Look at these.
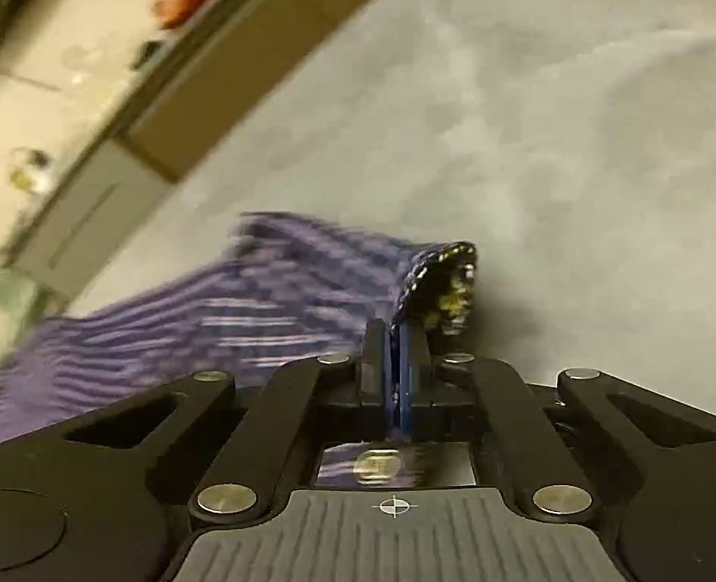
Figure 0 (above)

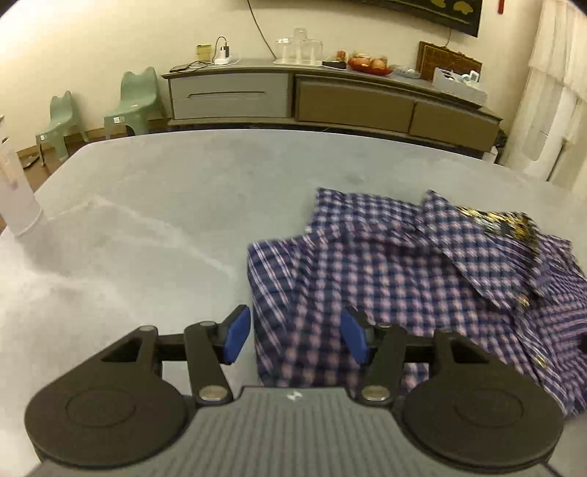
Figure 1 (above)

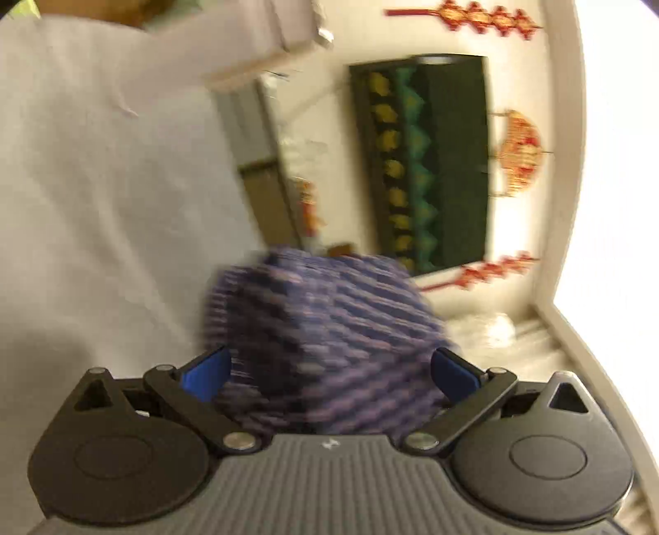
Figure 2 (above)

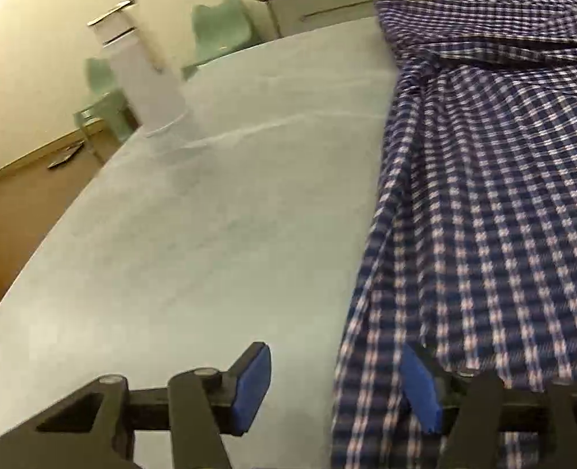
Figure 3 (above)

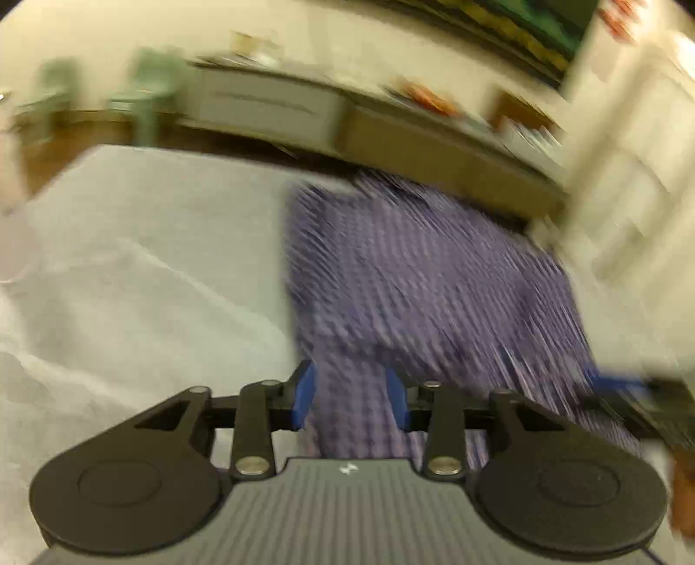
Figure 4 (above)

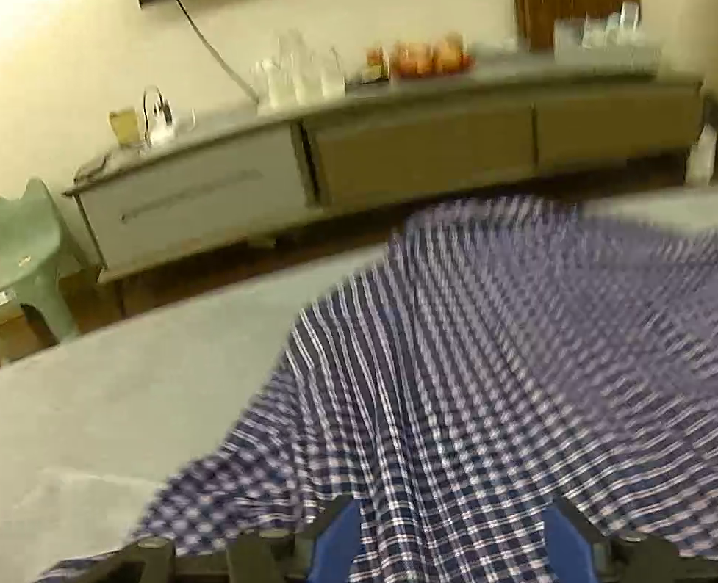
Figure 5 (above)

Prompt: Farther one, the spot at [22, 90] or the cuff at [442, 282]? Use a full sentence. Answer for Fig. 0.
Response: From the camera's viewpoint, the farther of the spot at [22, 90] and the cuff at [442, 282] is the spot at [22, 90].

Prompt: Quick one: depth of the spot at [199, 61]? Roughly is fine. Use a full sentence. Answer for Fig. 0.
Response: The range from the camera to the spot at [199, 61] is 1.2 m.

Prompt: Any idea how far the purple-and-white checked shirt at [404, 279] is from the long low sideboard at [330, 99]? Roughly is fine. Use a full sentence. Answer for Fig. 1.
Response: The real-world distance between the purple-and-white checked shirt at [404, 279] and the long low sideboard at [330, 99] is approximately 1.1 m.

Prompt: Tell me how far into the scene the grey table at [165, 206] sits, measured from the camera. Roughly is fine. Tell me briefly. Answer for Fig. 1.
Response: The depth of the grey table at [165, 206] is 0.3 m.

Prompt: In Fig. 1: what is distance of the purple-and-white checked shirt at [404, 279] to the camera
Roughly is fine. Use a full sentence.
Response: Along the camera's viewing axis, the purple-and-white checked shirt at [404, 279] is 0.2 m out.

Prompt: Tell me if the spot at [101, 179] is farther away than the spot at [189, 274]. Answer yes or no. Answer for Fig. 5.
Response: no

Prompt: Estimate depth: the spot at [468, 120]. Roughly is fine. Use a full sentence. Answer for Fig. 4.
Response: The distance from the camera to the spot at [468, 120] is 1.2 m.

